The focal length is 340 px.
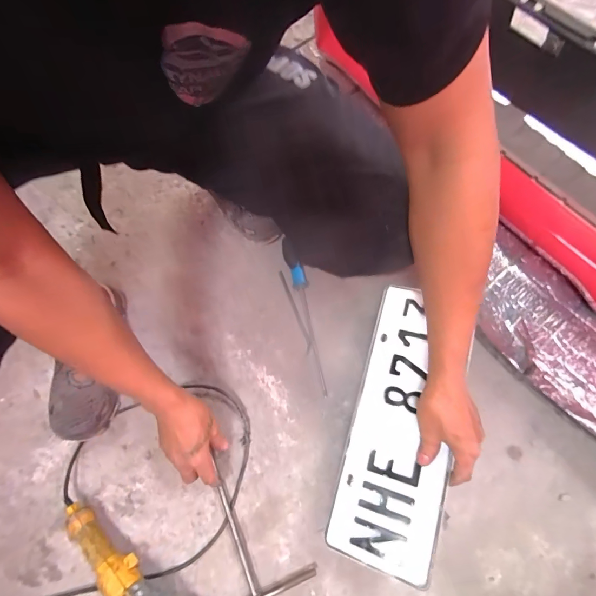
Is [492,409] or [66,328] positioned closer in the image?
[66,328]

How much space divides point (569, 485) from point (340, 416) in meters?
0.356

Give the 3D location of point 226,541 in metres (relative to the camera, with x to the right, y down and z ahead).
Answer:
(-0.107, 0.370, 0.499)

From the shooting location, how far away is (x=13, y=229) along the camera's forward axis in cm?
29.8

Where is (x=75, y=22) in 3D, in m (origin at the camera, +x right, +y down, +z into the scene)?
(-0.253, -0.312, 0.409)

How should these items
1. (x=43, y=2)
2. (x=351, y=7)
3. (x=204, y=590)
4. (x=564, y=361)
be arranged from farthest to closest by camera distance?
(x=564, y=361) > (x=204, y=590) > (x=43, y=2) > (x=351, y=7)

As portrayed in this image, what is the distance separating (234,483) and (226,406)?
119mm

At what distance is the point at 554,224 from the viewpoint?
568 millimetres

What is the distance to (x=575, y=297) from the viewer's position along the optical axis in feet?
1.896

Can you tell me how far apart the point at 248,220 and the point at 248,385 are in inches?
12.00

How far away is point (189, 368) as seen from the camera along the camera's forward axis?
0.601m

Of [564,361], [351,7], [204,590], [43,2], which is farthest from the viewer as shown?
[564,361]

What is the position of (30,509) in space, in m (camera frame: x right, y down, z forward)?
(-0.419, 0.334, 0.527)

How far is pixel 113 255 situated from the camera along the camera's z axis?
671 millimetres

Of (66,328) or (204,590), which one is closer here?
(66,328)

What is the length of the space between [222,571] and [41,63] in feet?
2.296

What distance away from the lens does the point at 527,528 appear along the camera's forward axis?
0.476 m

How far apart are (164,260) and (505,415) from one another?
2.205 feet

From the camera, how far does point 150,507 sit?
1.715 feet

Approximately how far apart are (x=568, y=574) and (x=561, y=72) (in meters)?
0.663

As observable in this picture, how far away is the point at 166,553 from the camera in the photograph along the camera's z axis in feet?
1.627

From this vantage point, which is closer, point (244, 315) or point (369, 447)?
point (369, 447)

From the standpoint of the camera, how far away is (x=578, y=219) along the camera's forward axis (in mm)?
545
